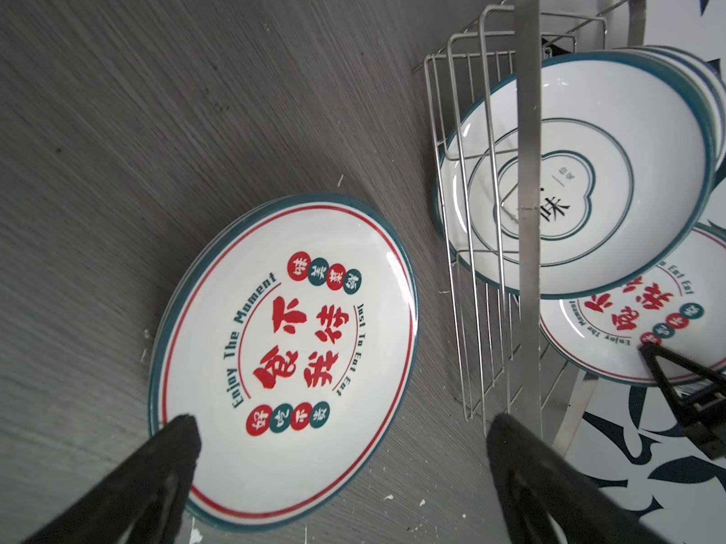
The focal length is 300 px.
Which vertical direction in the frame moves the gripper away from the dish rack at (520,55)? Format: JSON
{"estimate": "down"}

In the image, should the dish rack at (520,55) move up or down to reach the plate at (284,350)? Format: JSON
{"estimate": "down"}

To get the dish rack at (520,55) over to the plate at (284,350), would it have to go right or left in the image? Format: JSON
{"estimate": "left"}

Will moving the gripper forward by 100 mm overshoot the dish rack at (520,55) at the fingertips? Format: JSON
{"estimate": false}

